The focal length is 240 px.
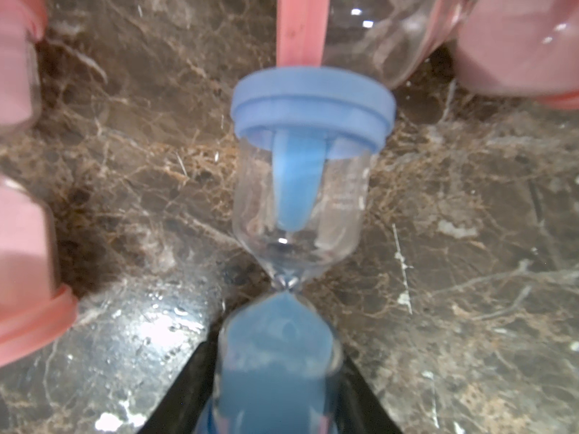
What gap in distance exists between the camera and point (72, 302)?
0.078 m

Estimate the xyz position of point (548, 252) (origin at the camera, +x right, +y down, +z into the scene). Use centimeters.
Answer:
(10.1, 1.3, 10.5)

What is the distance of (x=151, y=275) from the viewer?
0.091 meters

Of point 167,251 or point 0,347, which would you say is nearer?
point 0,347

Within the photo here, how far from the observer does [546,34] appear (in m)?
0.069

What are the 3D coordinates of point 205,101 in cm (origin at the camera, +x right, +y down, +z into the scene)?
(-3.2, -4.0, 8.8)

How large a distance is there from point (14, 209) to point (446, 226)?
0.487 ft

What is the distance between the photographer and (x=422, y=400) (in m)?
0.106

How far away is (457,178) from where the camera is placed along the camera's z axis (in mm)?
99

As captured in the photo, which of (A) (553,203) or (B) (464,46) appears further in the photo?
(A) (553,203)

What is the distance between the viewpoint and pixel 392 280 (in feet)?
0.329

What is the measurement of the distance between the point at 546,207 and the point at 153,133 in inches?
6.02

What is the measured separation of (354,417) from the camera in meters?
0.064

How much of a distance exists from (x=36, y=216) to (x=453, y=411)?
0.557ft

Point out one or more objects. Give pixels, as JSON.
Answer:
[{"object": "blue hourglass", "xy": [302, 169]}]

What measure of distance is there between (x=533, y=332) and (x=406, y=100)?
10.2 cm

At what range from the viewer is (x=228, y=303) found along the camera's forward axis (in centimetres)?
9.5

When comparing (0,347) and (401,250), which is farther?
(401,250)
